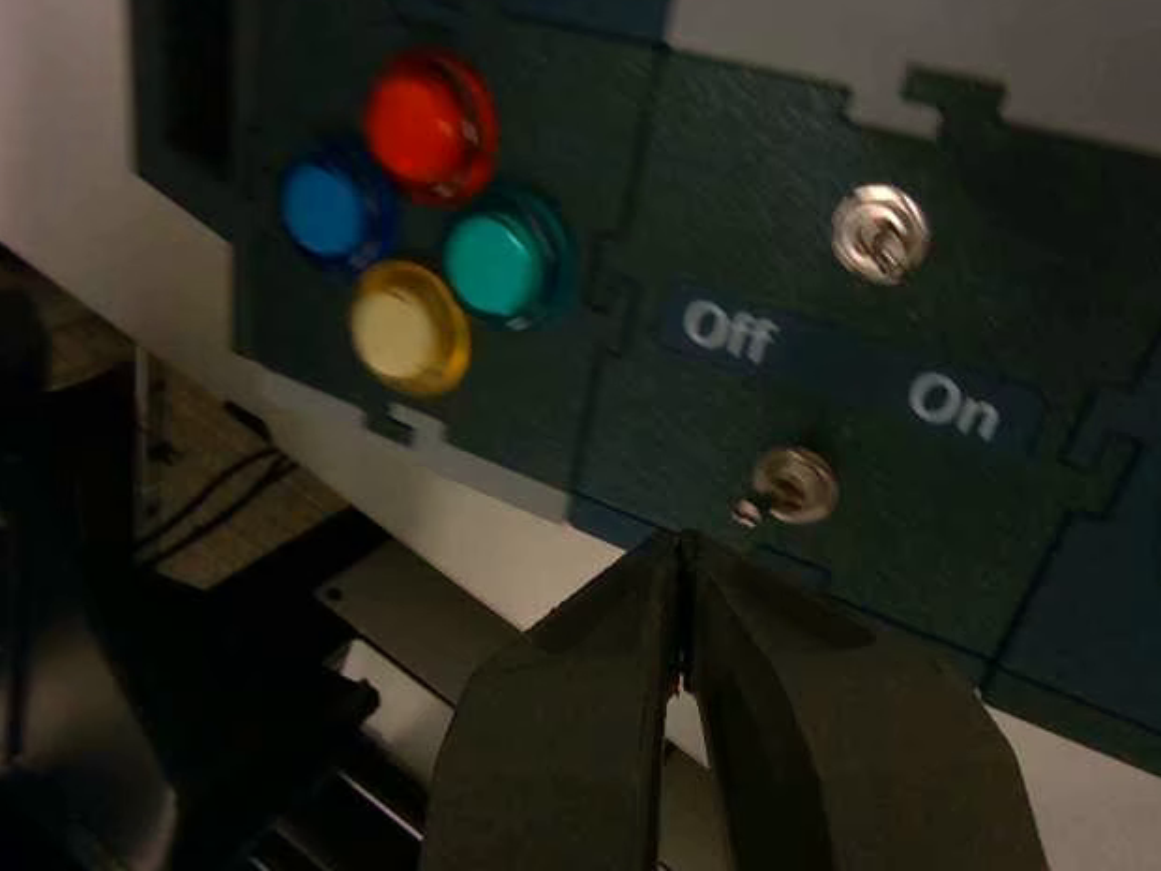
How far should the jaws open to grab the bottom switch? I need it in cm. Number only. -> 1.9
